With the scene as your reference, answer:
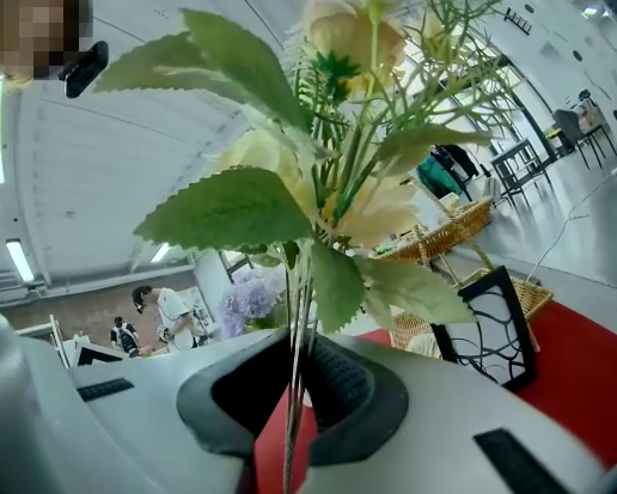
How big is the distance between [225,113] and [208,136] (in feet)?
1.226

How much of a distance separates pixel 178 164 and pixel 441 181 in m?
3.848

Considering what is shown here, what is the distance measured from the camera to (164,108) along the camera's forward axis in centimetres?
114.9

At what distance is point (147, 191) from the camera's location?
1.962 m

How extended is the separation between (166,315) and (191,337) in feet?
1.143

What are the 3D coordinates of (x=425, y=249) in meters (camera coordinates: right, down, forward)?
(0.156, 0.004, 0.220)

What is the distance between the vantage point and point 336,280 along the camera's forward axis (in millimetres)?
87

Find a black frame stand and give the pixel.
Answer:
(492,324)

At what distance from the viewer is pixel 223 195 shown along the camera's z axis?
0.069 metres

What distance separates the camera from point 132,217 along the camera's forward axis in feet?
7.011

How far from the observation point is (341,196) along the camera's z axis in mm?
96

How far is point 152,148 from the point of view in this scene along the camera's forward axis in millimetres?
1454

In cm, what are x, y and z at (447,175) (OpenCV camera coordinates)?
(221.9, -112.3, 236.5)

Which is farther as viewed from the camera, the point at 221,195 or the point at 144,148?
the point at 144,148

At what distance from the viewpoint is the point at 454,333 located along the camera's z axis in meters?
0.172

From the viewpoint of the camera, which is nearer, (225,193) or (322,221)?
(225,193)

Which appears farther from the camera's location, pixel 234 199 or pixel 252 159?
pixel 252 159
